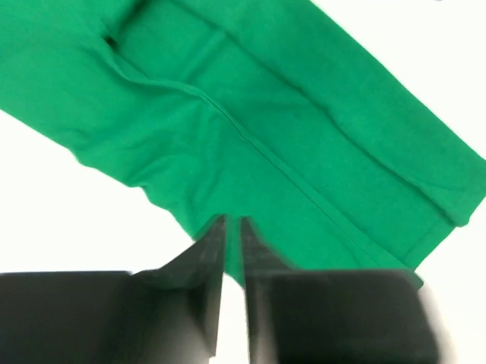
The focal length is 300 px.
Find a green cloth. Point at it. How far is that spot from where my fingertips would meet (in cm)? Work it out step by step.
Where the fingertips would meet: at (233, 218), depth ≈ 14.9 cm
Green cloth: at (237, 108), depth ≈ 26.8 cm
Ahead = object depth − fingertip depth = 26.8 − 14.9 = 11.9 cm
Right of the fingertips ≈ -0.1 cm
Down from the fingertips ≈ -8.7 cm
Straight-line distance = √(ahead² + right² + down²) = √(11.9² + (-0.1)² + (-8.7)²) = 14.7 cm
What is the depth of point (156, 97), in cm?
25.9
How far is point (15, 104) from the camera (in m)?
0.248
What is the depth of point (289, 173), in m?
0.277
